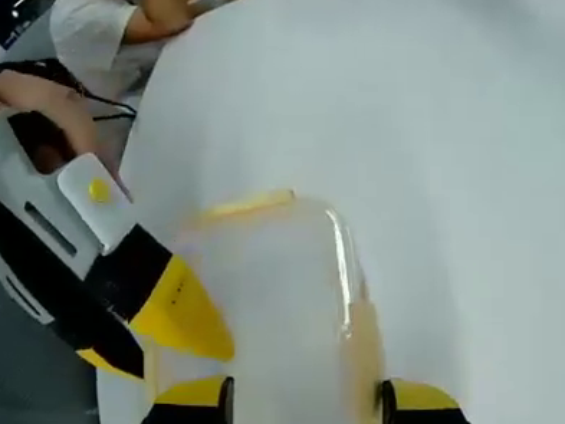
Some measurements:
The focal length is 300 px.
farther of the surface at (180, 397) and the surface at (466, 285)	the surface at (466, 285)
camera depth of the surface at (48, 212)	0.072 m
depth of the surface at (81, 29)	0.416 m
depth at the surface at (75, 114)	0.088 m
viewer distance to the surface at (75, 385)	0.229 m
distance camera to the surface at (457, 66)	0.248 m
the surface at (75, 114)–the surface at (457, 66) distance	0.317 m
